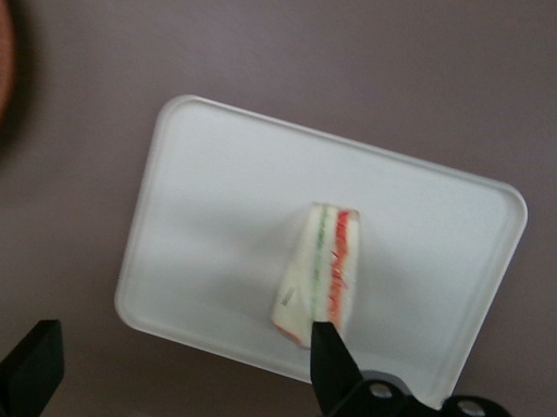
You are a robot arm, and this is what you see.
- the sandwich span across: 7.0cm
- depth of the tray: 43.9cm
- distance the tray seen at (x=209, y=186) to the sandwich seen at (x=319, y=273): 14.0cm
